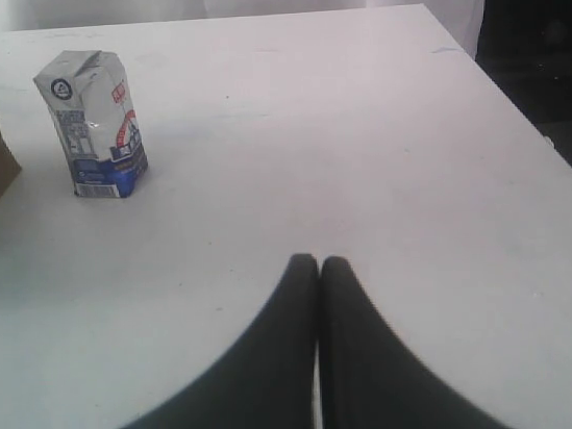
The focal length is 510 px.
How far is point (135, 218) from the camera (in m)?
0.380
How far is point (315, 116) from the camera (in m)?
0.485
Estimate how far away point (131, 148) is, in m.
0.393
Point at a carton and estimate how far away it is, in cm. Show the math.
Position in the image: (91, 127)
Endpoints: (70, 51), (123, 196)
Size in the image = sqrt((123 - 70)**2 + (196 - 51)**2) = 154 px
Physical size ~ 11.3 cm
Depth = focal length * physical size / size in the image = 510 * 11.3 / 154 = 37.4 cm
